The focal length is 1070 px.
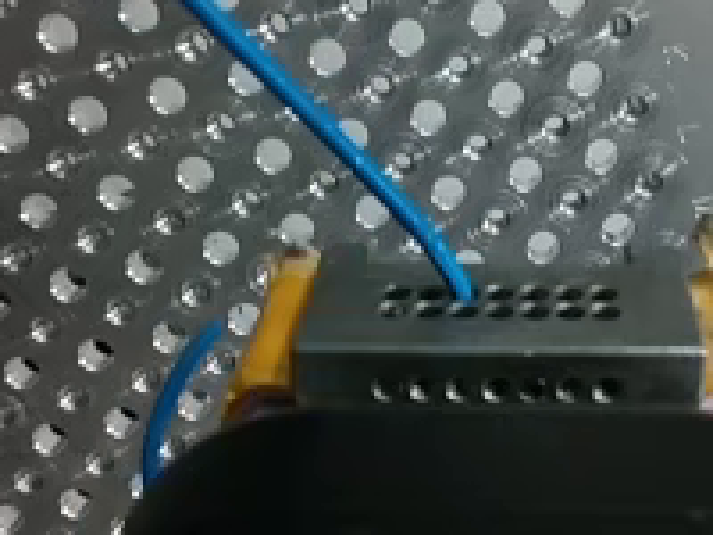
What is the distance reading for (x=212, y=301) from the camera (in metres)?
0.308

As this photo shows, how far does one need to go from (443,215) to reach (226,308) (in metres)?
0.066

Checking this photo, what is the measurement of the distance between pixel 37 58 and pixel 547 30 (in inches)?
5.12

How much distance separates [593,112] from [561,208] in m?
0.029

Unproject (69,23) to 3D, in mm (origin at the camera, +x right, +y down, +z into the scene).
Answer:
(-71, -61, 281)

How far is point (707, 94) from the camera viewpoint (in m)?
0.284

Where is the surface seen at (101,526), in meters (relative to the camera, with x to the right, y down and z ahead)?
(-0.072, 0.074, 0.323)

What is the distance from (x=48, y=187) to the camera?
0.962ft

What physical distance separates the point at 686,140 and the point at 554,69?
42 millimetres

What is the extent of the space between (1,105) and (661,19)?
6.75 inches

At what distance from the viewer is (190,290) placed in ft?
1.008

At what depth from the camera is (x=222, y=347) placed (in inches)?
12.25

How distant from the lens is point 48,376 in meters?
0.309

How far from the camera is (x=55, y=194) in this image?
294 mm

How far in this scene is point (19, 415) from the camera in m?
0.312

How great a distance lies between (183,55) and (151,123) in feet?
0.065

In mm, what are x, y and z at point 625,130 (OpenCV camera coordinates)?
(74, -38, 289)

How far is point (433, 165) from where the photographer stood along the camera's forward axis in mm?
296
